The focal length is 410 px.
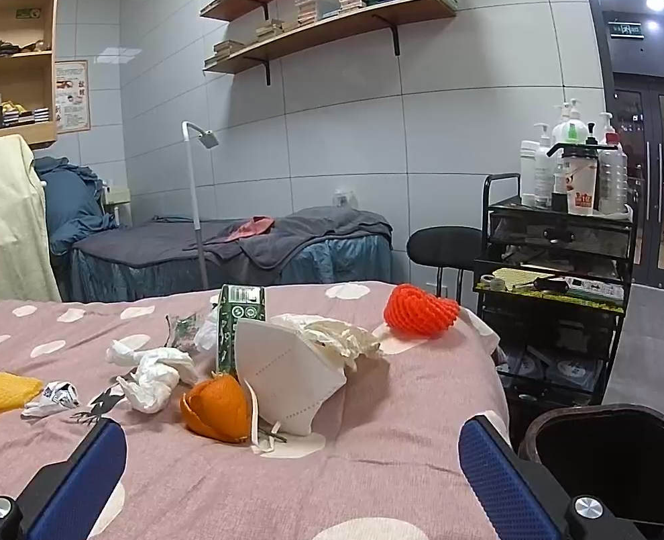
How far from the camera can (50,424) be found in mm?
312

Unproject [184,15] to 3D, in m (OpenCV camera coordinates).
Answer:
(-0.862, -1.611, 2.100)

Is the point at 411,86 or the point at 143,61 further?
the point at 143,61

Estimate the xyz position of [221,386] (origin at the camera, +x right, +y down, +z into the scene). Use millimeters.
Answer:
(-98, 103, 348)

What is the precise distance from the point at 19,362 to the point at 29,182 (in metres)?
1.251

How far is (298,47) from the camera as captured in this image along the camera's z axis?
1.609m

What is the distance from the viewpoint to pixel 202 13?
1.719m

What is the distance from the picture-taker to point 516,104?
1.188 meters

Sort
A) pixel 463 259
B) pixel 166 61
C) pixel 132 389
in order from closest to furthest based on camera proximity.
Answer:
pixel 132 389 → pixel 463 259 → pixel 166 61

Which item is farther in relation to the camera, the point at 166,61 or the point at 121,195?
the point at 121,195

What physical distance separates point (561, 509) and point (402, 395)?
30.5 centimetres

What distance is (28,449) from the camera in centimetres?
27.8

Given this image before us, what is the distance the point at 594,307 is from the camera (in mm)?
657

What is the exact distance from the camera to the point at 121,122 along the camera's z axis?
9.283ft

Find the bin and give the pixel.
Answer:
(635, 477)

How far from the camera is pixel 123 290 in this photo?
155.4 cm

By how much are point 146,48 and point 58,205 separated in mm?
1285

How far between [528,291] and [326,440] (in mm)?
554
